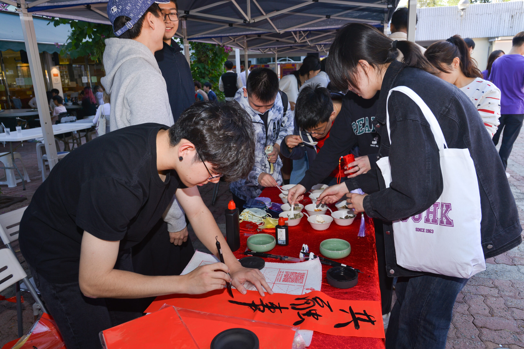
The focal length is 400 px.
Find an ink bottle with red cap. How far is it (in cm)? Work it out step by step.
Location: (232, 226)
Edge pixels: (231, 200), (234, 251)
Span in pixels = sqrt((234 - 231)^2 + (251 - 200)^2) = 51 px
Physical span: about 19.1 cm
Depth = focal length * physical span / span in pixels = 400 * 19.1 / 51 = 149.8 cm
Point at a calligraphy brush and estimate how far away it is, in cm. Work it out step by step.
Location: (222, 261)
Edge pixels: (216, 236), (231, 297)
Span in pixels = sqrt((231 - 216)^2 + (297 - 236)^2) = 63 px
Physical span: about 20.1 cm
Depth = focal length * physical span / span in pixels = 400 * 20.1 / 63 = 127.6 cm
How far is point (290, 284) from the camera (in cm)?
131.1
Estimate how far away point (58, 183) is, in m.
1.115
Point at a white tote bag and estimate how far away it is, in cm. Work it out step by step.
Location: (446, 216)
Edge pixels: (416, 93), (449, 275)
Span in pixels = sqrt((449 - 416)^2 + (275 - 93)^2) = 185 px
Physical span: about 54.9 cm
Depth = focal length * physical span / span in pixels = 400 * 54.9 / 185 = 118.7 cm
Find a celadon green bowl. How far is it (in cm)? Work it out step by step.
Location: (335, 248)
Edge pixels: (320, 247), (350, 249)
Span in pixels = sqrt((350 - 320)^2 + (249 - 247)^2) = 30 px
Physical span: about 11.2 cm
Depth = focal length * physical span / span in pixels = 400 * 11.2 / 30 = 149.3 cm
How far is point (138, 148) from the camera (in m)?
1.084
